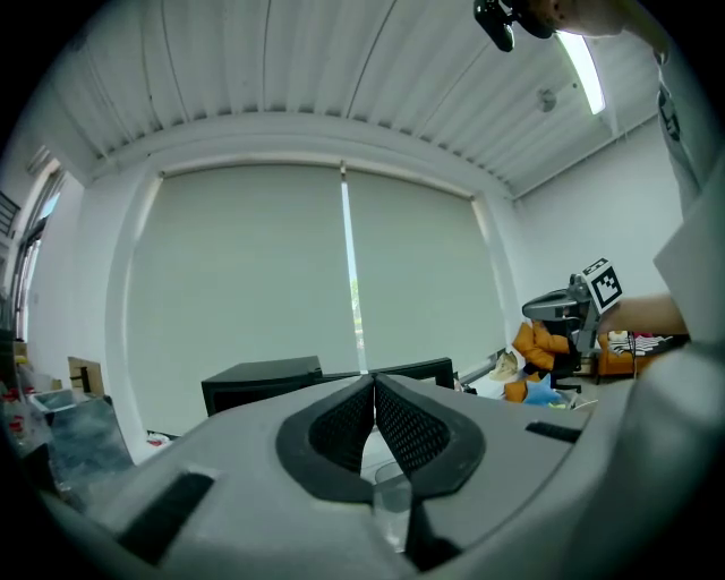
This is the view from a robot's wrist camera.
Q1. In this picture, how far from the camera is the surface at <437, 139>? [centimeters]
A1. I'd say 142.2 centimeters.

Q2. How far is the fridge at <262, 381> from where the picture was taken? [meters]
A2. I'd estimate 0.426 meters.

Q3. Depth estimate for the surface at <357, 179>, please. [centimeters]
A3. Close to 141.0 centimeters.

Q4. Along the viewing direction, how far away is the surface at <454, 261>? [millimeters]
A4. It's about 1586 millimeters away.

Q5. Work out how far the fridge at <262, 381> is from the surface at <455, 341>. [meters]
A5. The distance is about 1.483 meters.

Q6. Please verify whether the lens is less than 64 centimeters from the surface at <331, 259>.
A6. No

